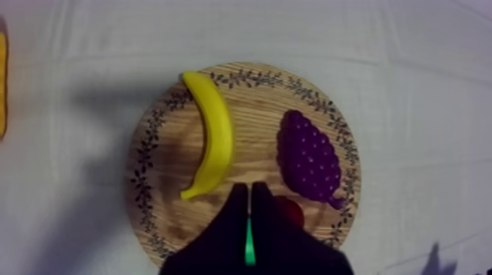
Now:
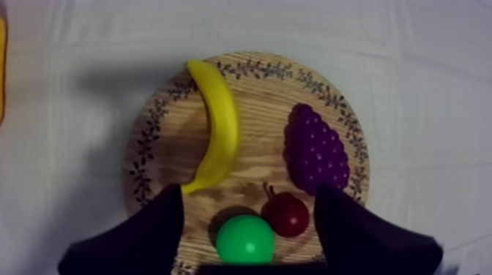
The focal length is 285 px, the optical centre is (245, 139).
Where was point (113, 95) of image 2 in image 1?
[112, 107]
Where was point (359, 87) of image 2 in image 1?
[347, 92]
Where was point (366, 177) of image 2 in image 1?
[358, 178]
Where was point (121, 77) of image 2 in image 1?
[120, 90]
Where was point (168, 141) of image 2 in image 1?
[166, 150]
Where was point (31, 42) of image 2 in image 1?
[31, 57]
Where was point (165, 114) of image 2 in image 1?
[162, 124]
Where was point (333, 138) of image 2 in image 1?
[323, 142]
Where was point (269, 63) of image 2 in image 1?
[260, 73]
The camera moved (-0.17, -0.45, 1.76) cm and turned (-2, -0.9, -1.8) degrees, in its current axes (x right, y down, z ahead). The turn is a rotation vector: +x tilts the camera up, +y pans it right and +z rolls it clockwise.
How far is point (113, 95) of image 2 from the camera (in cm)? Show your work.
Same point in image 1: (112, 107)
Lens distortion: too large to triangulate
Depth ≈ 33.6 cm
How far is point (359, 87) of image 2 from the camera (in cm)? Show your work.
Same point in image 1: (347, 92)
Lens distortion: too large to triangulate
Depth ≈ 39.4 cm
